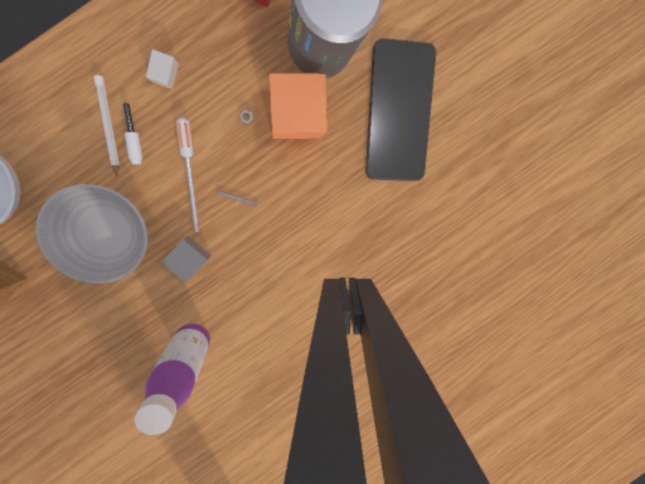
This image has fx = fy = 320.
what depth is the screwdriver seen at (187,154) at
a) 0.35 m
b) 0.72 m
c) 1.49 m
a) 0.35 m
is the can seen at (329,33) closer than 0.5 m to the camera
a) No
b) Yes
b) Yes
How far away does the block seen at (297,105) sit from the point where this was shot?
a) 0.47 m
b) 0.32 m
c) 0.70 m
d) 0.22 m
b) 0.32 m
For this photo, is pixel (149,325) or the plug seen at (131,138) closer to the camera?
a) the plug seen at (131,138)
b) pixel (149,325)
a) the plug seen at (131,138)
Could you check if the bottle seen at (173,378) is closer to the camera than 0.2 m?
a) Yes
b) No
b) No
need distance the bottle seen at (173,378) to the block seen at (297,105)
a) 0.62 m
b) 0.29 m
b) 0.29 m
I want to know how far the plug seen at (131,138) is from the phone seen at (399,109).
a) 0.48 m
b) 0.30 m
b) 0.30 m
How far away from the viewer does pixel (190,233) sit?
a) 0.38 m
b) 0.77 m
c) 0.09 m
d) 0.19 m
a) 0.38 m
